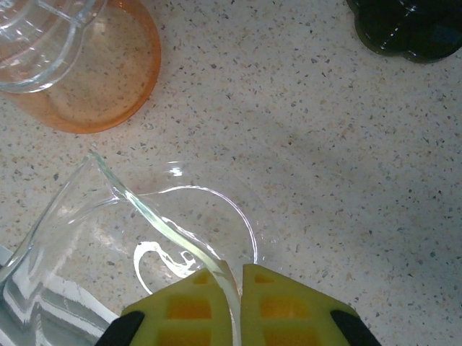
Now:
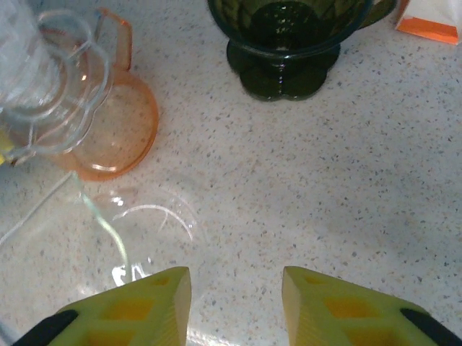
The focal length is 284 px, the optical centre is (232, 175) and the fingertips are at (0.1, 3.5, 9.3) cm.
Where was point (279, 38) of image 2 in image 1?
out of view
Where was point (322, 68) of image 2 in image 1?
[457, 30]
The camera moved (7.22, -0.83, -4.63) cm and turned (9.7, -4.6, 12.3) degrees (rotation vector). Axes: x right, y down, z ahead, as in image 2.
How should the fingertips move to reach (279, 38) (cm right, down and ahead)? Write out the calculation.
In image 1: out of view, so can't triangulate
Estimated depth ≈ 24.1 cm
Right of the camera ≈ 4.1 cm
Down from the camera ≈ -11.8 cm
From the fingertips = (right, down, depth) − fingertips = (4.1, -11.8, 24.1) − (0.1, 3.5, 9.3) = (4.0, -15.3, 14.8) cm
Would the fingertips close on that exact spot? no
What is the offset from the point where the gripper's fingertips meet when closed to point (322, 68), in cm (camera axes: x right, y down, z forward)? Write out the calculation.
In image 1: (457, 30)
Lens distortion: small
Without the rotation = (457, 30) rotated by (-9.7, 4.6, -12.3) degrees = (444, 35)
Parallax in x = 444 − 322 = 122 px
Pixels from centre = 444 − 232 = 212 px
Depth = (focal length × move right − pixels from centre × move ahead) ÷ parallax = (284 × 7.22 − 212 × (-4.63)) ÷ 122 = (2050.48 − (-981.56)) ÷ 122 = 3032.04 ÷ 122 = 24.9 cm
Right of the camera ≈ 8.0 cm
Down from the camera ≈ -9.5 cm
From the fingertips = (right, down, depth) − fingertips = (8.0, -9.5, 24.9) − (0.1, 3.5, 9.3) = (7.9, -13.0, 15.6) cm
Would the fingertips close on that exact spot? no
